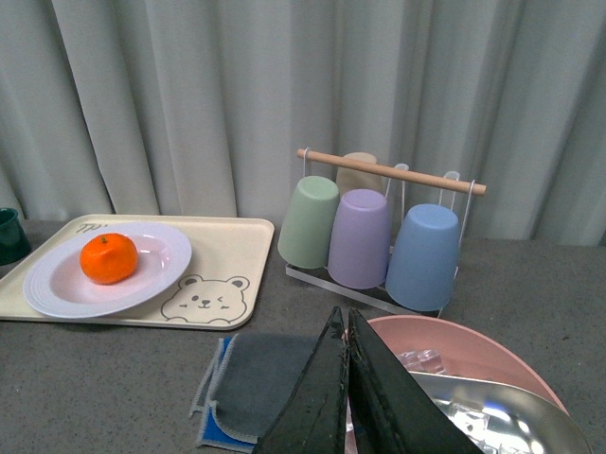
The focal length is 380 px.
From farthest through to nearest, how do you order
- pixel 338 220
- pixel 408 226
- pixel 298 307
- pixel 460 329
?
pixel 298 307
pixel 338 220
pixel 408 226
pixel 460 329

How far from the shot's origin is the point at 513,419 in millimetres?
278

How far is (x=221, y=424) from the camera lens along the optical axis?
0.355m

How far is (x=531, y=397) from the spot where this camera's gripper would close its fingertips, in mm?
263

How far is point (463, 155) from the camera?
598mm

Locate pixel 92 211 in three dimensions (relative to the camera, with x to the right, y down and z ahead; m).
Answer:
(-0.401, -0.039, 0.711)

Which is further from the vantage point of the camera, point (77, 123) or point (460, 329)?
point (77, 123)

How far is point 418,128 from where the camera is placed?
2.061 ft

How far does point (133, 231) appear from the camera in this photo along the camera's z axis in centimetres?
64.3

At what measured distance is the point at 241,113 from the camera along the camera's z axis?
1.968ft

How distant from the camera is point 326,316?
1.649ft

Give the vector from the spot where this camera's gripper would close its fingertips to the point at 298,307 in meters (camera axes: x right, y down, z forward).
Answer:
(-0.014, 0.082, 0.417)

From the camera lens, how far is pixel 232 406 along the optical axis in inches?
14.75

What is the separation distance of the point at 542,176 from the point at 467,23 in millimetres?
275

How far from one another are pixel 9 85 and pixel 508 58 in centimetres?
76.1

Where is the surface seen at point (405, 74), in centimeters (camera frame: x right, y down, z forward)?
(15.0, -23.2, 55.2)

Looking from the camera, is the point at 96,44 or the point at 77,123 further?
the point at 77,123

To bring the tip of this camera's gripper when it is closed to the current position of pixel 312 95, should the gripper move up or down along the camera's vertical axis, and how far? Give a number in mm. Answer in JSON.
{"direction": "up", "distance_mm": 228}

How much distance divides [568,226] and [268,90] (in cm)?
57.2

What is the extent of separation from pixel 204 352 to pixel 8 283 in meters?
0.350

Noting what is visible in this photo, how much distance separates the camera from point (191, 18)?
0.505 meters

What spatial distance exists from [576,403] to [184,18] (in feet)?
2.154

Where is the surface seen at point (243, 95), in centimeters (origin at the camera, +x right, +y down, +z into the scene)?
(-9.2, -21.2, 58.2)

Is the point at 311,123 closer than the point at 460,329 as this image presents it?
No

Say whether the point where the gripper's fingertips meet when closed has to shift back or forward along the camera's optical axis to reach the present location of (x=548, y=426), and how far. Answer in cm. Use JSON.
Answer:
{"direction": "forward", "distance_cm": 16.6}

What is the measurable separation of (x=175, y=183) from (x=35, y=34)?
0.286 metres

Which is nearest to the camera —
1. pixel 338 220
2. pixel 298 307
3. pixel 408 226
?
pixel 408 226
